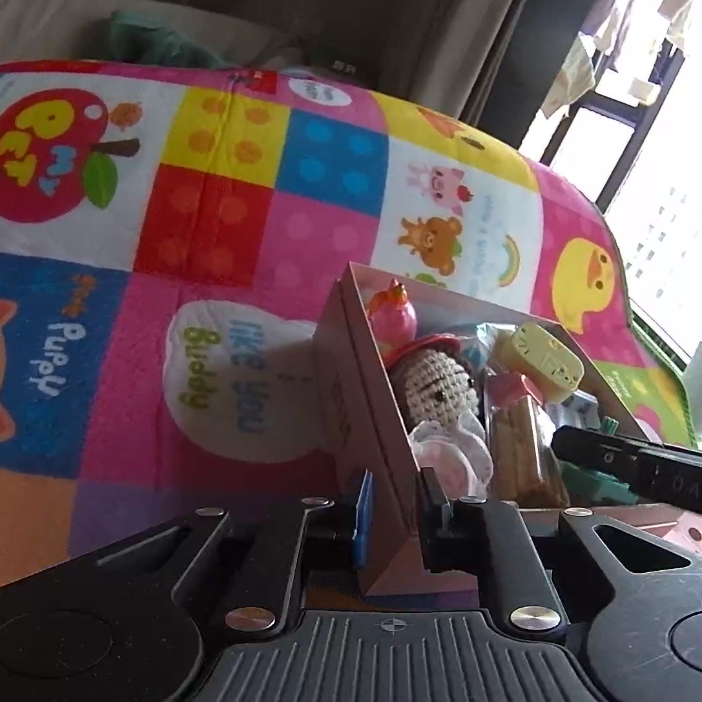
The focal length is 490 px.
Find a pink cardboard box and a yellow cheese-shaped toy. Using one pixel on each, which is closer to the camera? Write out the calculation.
Pink cardboard box: at (365, 413), depth ≈ 23.3 cm
Yellow cheese-shaped toy: at (546, 355), depth ≈ 30.7 cm
Depths: 23.3 < 30.7
Closer to the camera: pink cardboard box
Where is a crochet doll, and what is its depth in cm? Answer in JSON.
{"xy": [439, 384], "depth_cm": 25.1}
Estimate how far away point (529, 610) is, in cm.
6.2
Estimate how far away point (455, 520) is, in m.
0.105
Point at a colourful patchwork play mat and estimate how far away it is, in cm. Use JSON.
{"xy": [68, 323], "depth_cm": 25.3}
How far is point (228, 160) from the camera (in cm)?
35.9
